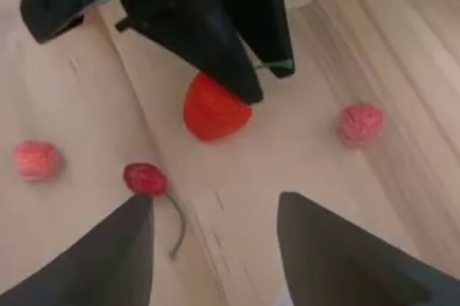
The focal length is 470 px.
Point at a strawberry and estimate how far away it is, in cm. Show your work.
Position in the image: (214, 110)
Opposite edges: (186, 94), (236, 131)
Apparent size = sqrt((236 - 186)^2 + (131 - 94)^2) = 62 px
Real size ≈ 3.7 cm
Depth = focal length * real size / apparent size = 470 * 3.7 / 62 = 28.0 cm
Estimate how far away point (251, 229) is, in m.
0.271
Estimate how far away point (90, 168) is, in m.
0.288
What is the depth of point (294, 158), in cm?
28.3
